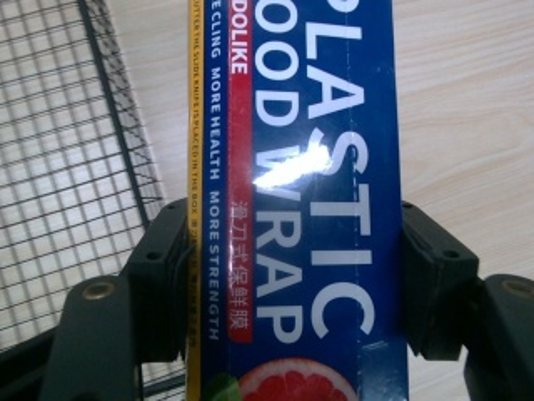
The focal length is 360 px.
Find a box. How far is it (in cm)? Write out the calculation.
Pixel: (294, 208)
Edge pixels: (189, 200), (399, 200)
Apparent size = 399 − 189 = 210 px
Actual size ≈ 4.9 cm
Distance from the camera = focal length × actual size ÷ apparent size = 360 × 4.9 ÷ 210 = 8.4 cm
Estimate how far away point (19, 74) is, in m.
0.24
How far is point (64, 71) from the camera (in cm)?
24.1
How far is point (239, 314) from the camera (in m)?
0.08
